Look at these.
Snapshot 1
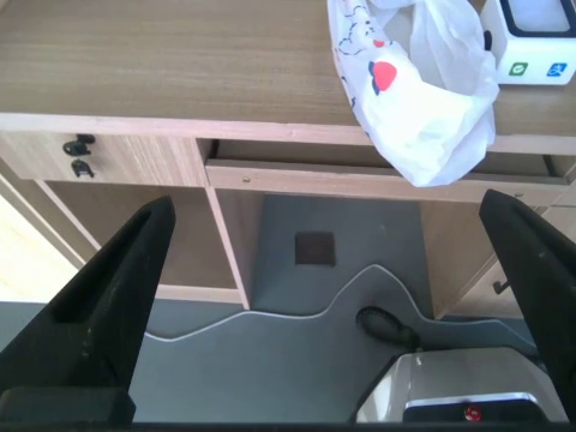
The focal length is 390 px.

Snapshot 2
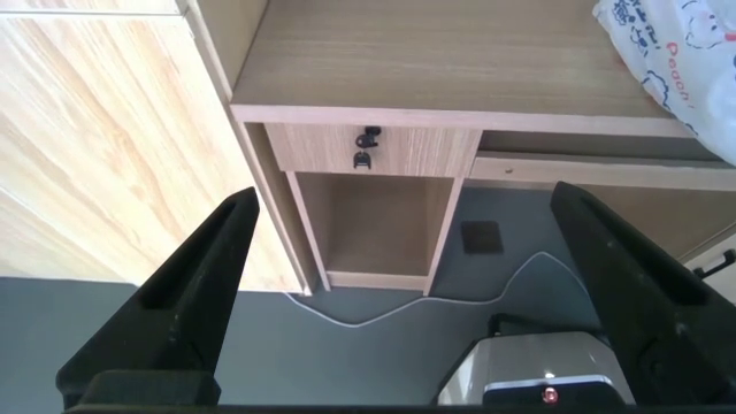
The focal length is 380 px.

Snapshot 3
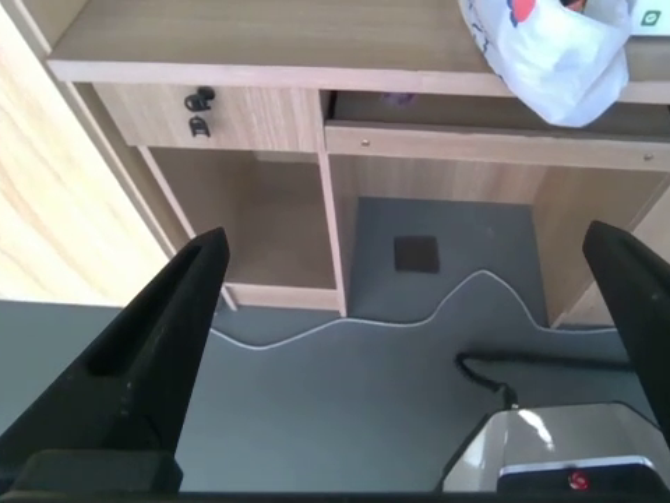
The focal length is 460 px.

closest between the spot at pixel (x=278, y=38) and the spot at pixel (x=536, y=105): the spot at pixel (x=536, y=105)
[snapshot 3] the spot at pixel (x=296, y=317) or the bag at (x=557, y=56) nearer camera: the bag at (x=557, y=56)
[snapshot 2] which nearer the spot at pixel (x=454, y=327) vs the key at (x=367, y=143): the key at (x=367, y=143)
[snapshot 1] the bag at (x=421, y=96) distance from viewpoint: 333mm
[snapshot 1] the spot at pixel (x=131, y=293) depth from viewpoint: 95mm
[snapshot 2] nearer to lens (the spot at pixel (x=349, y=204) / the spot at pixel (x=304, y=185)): the spot at pixel (x=304, y=185)
